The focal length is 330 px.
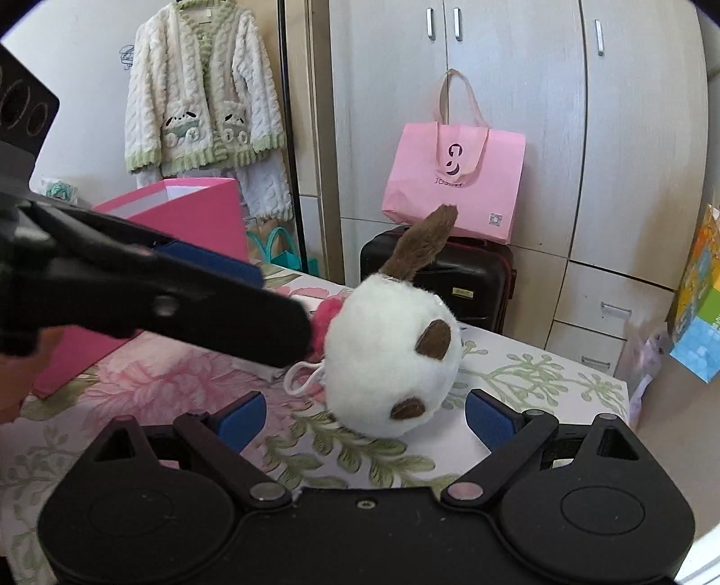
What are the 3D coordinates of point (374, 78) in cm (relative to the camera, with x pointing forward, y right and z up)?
(75.5, 2.5, 66.5)

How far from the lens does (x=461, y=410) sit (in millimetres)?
200

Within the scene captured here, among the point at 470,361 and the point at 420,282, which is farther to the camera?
the point at 420,282

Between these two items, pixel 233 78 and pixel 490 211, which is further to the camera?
pixel 233 78

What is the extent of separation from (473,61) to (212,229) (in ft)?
2.444

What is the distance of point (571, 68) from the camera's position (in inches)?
19.54

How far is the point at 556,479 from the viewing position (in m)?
0.053

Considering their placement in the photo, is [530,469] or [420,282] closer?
[530,469]

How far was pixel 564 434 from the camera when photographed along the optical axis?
0.261ft

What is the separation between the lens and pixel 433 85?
696 mm

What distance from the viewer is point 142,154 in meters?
0.737

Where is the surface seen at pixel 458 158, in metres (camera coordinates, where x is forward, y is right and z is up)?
(0.684, 0.212, 0.366)

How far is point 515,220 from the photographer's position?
0.779m

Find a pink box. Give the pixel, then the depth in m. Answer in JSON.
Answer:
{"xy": [203, 216], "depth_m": 0.298}

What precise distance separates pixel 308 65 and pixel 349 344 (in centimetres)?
118.8

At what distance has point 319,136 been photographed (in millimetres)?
1072

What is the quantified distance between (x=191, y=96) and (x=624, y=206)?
1247 mm

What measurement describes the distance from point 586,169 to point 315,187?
92.1cm
